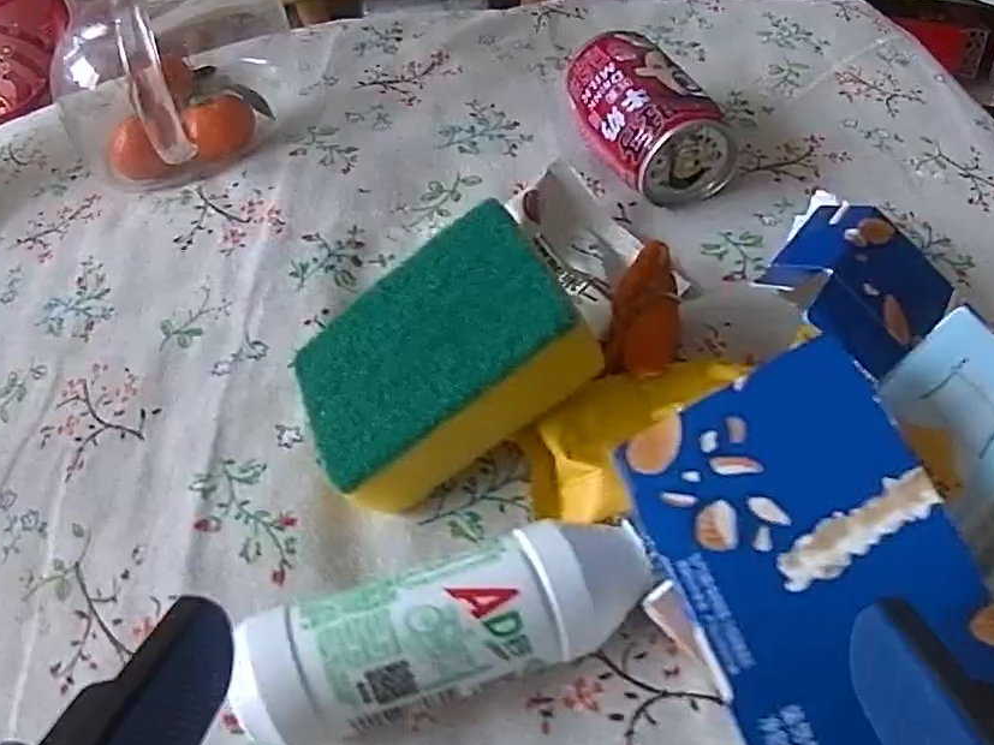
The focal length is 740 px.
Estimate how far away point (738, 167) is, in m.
0.33
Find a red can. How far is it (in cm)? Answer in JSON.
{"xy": [649, 121], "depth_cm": 28.1}
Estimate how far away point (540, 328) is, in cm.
19.4
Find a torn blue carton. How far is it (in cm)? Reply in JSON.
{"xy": [783, 501], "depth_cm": 14.7}
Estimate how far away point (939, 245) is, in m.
0.29
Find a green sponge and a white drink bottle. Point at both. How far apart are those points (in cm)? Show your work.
Green sponge: at (462, 344), depth ≈ 20.4 cm
White drink bottle: at (322, 669), depth ≈ 15.9 cm
Gap across the image ≈ 8.4 cm
Depth gap = 20.4 - 15.9 = 4.5 cm
Straight-line distance = √(gap across the image² + depth gap²) = √(8.4² + 4.5²) = 9.5 cm
